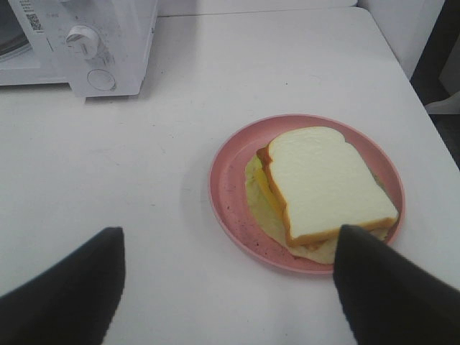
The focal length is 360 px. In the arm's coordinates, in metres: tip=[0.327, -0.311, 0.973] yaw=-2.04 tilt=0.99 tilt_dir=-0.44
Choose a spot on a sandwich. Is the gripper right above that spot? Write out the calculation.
Sandwich: pixel (323, 183)
Going straight down, the gripper lands: below the image
Offset right in the image ≈ 0.092 m
Offset up in the image ≈ 0.146 m
Image right, in the arm's axes = (cos(yaw), sin(yaw)) = (cos(-2.04), sin(-2.04)) = (-0.452, -0.892)
Image up, in the arm's axes = (-sin(yaw), cos(yaw)) = (0.892, -0.452)
Move = offset right × image right + offset up × image up = 0.092 × (-0.452, -0.892) + 0.146 × (0.892, -0.452) = (0.089, -0.148) m
Target = tip + move = (0.327, -0.311) + (0.089, -0.148) = (0.416, -0.459) m
Distance to move = √(0.089² + (-0.148)²) = 0.173 m
Lined up (within 0.02 m)? 0.173 ≥ 0.02, so no
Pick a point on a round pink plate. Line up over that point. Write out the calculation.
Round pink plate: pixel (230, 187)
Going straight down, the gripper lands: below the image
Offset right in the image ≈ -0.003 m
Offset up in the image ≈ 0.172 m
Image right, in the arm's axes = (cos(yaw), sin(yaw)) = (cos(-2.04), sin(-2.04)) = (-0.452, -0.892)
Image up, in the arm's axes = (-sin(yaw), cos(yaw)) = (0.892, -0.452)
Move = offset right × image right + offset up × image up = -0.003 × (-0.452, -0.892) + 0.172 × (0.892, -0.452) = (0.155, -0.075) m
Target = tip + move = (0.327, -0.311) + (0.155, -0.075) = (0.482, -0.386) m
Distance to move = √(0.155² + (-0.075)²) = 0.172 m
Lined up before moving (within 0.02 m)? 0.172 ≥ 0.02, so no
